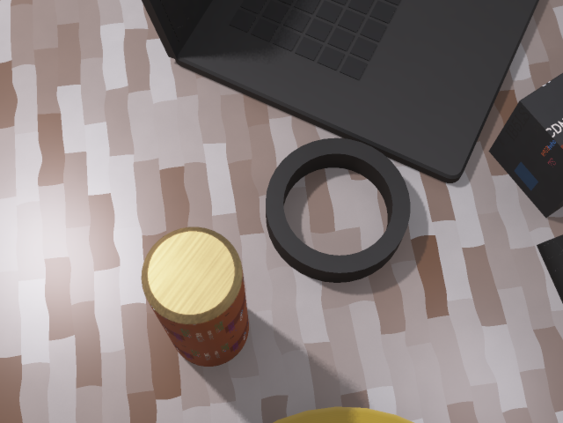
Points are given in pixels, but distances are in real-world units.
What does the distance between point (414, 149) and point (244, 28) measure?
0.533ft

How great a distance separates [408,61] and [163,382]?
0.982ft

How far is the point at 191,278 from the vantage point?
39.5 cm

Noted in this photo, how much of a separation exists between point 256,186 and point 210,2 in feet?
0.52

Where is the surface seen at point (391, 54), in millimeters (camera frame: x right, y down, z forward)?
(84, -121, 588)

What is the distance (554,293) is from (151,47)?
0.35 metres

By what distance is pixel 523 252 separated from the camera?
1.784ft

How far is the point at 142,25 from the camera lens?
0.61 metres

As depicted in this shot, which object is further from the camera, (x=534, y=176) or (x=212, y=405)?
(x=534, y=176)

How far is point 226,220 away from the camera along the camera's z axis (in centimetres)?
54.9

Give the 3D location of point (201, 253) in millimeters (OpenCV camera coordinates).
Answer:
(-42, 22, 400)

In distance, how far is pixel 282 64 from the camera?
0.58m

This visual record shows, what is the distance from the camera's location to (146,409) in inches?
19.71

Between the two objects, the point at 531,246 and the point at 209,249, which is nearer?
the point at 209,249

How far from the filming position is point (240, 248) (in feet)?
1.78

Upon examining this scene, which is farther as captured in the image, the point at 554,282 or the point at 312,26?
the point at 312,26

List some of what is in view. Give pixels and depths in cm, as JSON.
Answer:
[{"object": "can", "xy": [198, 294], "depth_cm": 39.1}]

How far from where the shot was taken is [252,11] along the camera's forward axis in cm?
60.0
